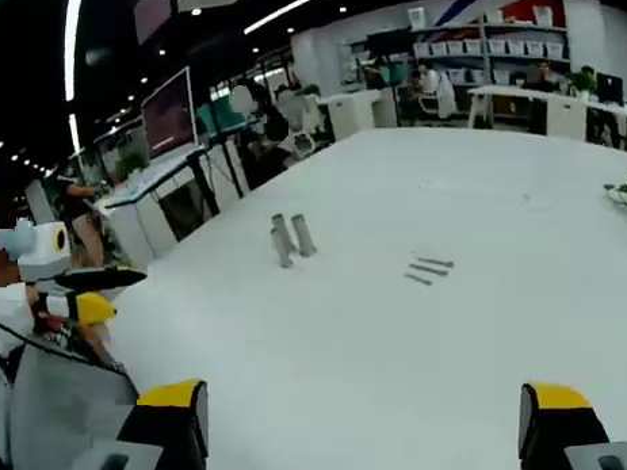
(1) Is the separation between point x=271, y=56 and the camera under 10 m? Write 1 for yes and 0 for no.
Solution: 1
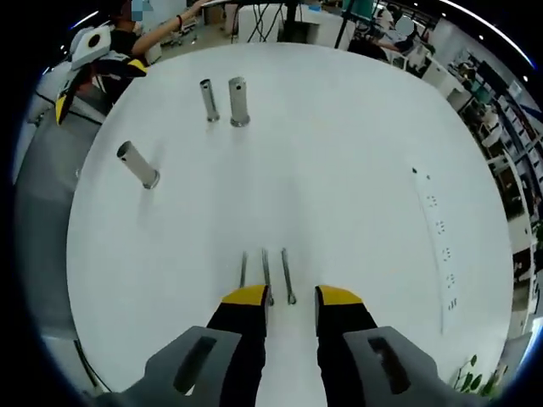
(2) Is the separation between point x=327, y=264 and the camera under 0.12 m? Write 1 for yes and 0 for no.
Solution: 0
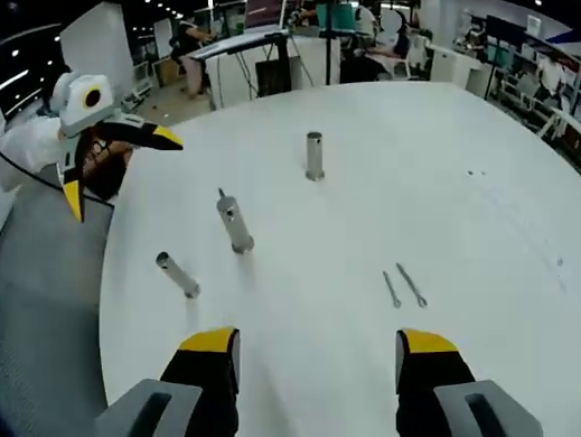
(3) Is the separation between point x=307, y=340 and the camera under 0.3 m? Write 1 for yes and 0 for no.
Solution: 1
